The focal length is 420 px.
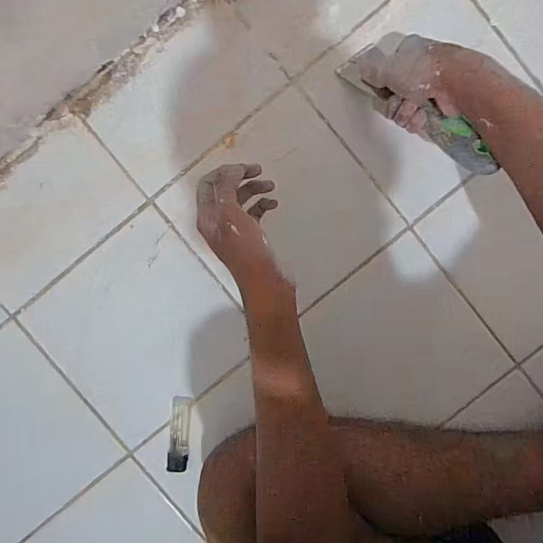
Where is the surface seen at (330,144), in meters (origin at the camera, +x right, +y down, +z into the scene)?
(0.064, -0.136, 0.452)

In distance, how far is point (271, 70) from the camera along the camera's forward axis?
0.45m

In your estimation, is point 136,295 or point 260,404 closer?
point 260,404

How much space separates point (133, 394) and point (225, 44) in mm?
393

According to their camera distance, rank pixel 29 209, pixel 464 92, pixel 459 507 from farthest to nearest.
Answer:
1. pixel 29 209
2. pixel 459 507
3. pixel 464 92

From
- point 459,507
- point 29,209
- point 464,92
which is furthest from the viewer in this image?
point 29,209

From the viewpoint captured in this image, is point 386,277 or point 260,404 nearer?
point 260,404

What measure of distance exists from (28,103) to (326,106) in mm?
303

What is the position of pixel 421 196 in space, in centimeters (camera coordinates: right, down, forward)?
(17.0, -8.5, 47.6)

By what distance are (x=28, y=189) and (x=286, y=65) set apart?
0.31 m

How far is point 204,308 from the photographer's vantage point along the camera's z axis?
0.47 m

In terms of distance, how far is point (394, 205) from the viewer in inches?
17.99

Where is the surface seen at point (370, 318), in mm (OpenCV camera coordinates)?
(109, 52, 462)

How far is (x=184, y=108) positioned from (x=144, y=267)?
0.575 ft

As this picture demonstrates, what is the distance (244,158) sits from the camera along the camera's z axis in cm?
44.6

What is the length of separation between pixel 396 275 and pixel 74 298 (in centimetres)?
35.4

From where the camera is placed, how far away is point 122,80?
0.45 m

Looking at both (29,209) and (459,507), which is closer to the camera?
(459,507)

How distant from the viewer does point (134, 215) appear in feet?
1.49

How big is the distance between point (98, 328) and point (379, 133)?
37.0cm

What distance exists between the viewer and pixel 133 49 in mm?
443

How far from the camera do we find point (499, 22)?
445 mm

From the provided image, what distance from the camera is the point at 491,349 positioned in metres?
0.47
